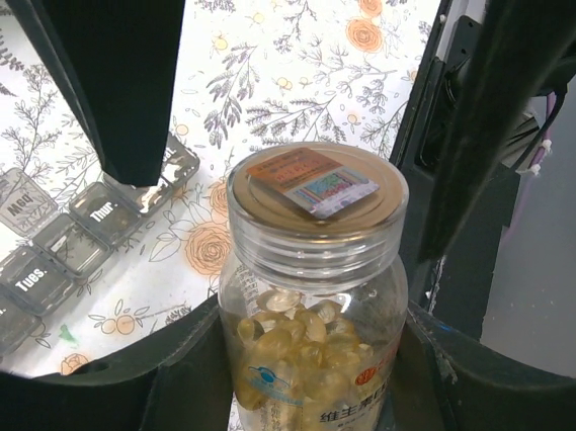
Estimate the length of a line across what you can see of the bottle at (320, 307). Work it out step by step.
Actual size ≈ 4.7 cm
Opposite edges: (221, 307), (406, 307)
Size in the image = 406 - 221 = 185 px
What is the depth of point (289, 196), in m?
0.079
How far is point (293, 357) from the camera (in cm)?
9.0
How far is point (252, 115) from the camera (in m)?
0.329
